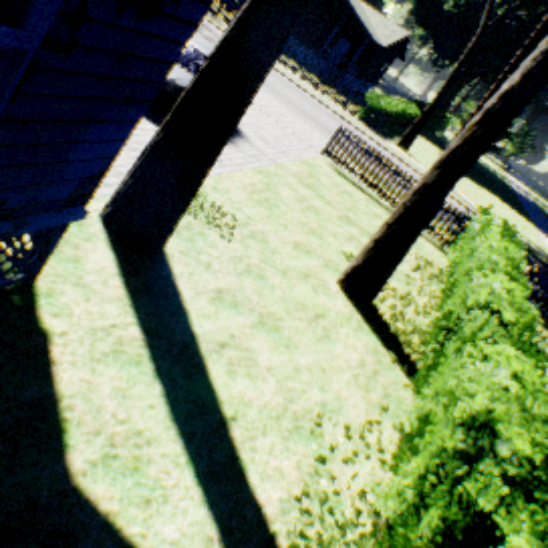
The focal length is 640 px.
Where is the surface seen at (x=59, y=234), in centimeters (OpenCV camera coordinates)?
(-226, -45, 675)

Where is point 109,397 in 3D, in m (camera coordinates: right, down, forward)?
(-1.58, 1.12, 6.47)

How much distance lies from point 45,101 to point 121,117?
4.15 ft

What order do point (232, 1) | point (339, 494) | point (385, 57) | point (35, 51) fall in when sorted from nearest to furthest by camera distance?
point (35, 51)
point (339, 494)
point (385, 57)
point (232, 1)

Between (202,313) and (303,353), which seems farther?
(303,353)

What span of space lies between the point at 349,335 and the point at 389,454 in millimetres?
2592

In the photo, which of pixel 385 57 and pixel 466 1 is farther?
pixel 385 57

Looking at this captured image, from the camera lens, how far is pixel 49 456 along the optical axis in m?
5.53

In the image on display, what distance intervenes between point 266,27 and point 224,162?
7.17m

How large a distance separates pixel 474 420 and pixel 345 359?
3.33 metres

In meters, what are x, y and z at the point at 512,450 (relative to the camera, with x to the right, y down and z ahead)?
(2.20, 1.55, 6.51)

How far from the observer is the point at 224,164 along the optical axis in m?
14.7

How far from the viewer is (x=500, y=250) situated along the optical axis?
16.6m

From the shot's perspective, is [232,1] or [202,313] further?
[232,1]

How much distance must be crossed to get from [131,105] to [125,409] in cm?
291

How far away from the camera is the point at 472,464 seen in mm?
5994

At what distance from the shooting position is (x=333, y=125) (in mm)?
29673

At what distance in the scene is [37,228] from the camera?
5980mm

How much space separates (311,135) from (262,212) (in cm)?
1109

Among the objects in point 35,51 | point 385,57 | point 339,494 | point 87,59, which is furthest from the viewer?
point 385,57

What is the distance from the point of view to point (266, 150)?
1818cm

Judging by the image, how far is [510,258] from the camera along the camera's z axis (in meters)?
15.9

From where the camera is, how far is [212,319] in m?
8.82
